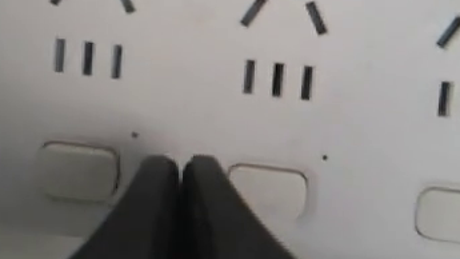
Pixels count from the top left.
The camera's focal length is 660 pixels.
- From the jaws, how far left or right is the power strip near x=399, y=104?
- Right by 2 inches.
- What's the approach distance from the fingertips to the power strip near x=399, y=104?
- About 1 inch.
